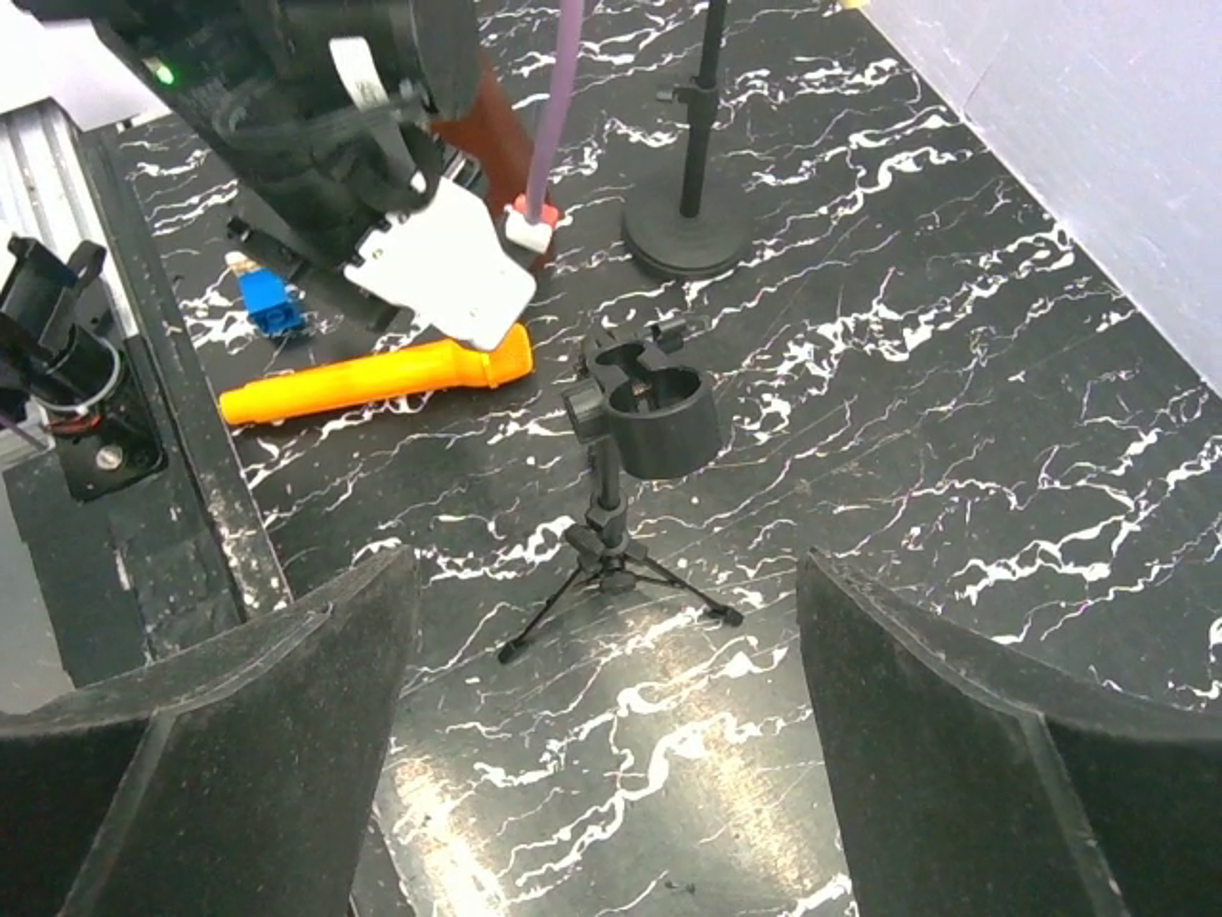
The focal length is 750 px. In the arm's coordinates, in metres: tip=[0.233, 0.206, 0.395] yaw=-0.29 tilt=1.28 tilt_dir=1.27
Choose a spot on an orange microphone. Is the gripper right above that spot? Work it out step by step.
Orange microphone: pixel (426, 367)
Where the gripper would land: (605, 727)
Error right in the picture ≈ -0.133 m
Error up in the picture ≈ 0.249 m
Picture right, in the arm's axes = (cos(yaw), sin(yaw)) = (cos(-0.29), sin(-0.29)) = (0.958, -0.286)
Picture up, in the arm's axes = (-sin(yaw), cos(yaw)) = (0.286, 0.958)
Move = error right * picture right + error up * picture up = -0.133 * (0.958, -0.286) + 0.249 * (0.286, 0.958) = (-0.056, 0.277) m
Goal = tip + move = (0.233, 0.206) + (-0.056, 0.277) = (0.177, 0.483) m
Length of the move = sqrt((-0.056)^2 + 0.277^2) = 0.283 m
Lined up (within 0.02 m)? 0.283 >= 0.02, so no
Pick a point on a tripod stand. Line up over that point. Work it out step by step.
Tripod stand: pixel (634, 568)
Where the gripper would land: (605, 727)
Error right in the picture ≈ 0.021 m
Error up in the picture ≈ 0.108 m
Picture right, in the arm's axes = (cos(yaw), sin(yaw)) = (cos(-0.29), sin(-0.29)) = (0.958, -0.286)
Picture up, in the arm's axes = (-sin(yaw), cos(yaw)) = (0.286, 0.958)
Move = error right * picture right + error up * picture up = 0.021 * (0.958, -0.286) + 0.108 * (0.286, 0.958) = (0.051, 0.097) m
Goal = tip + move = (0.233, 0.206) + (0.051, 0.097) = (0.284, 0.303) m
Length of the move = sqrt(0.051^2 + 0.097^2) = 0.110 m
Lined up to begin with (within 0.02 m)? 0.110 >= 0.02, so no
